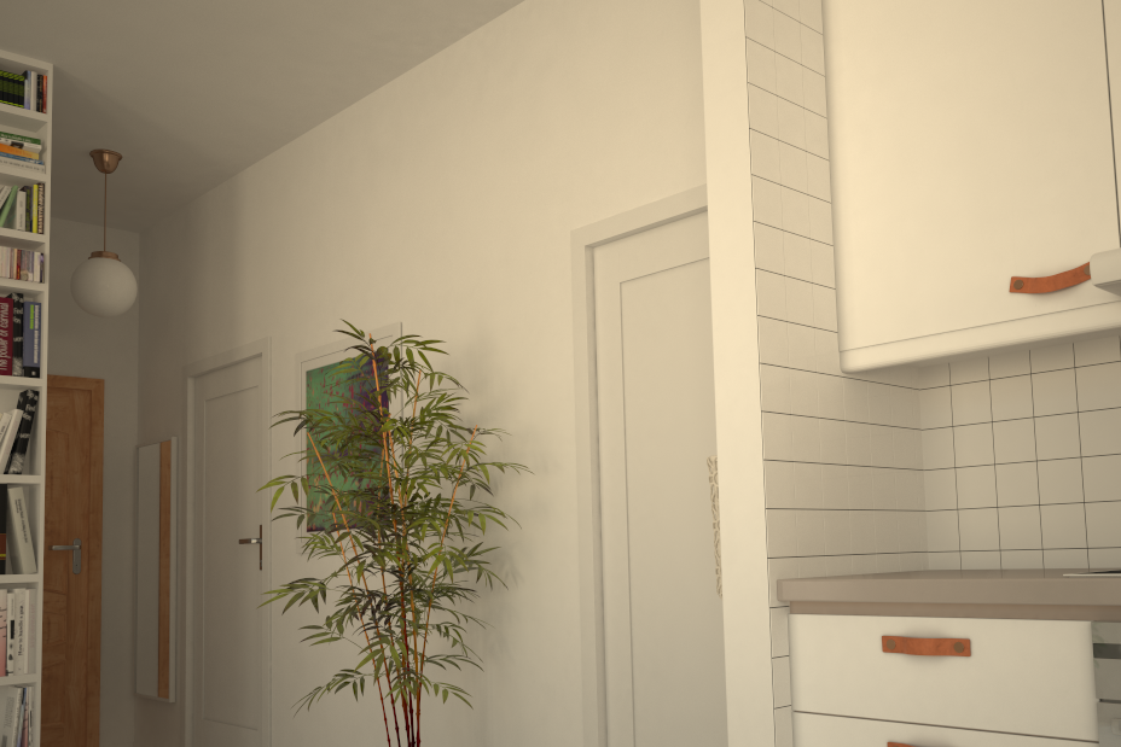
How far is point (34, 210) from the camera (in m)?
4.043
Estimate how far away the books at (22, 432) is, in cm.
396.1
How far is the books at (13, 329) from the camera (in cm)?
397.3
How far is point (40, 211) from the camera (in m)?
4.051
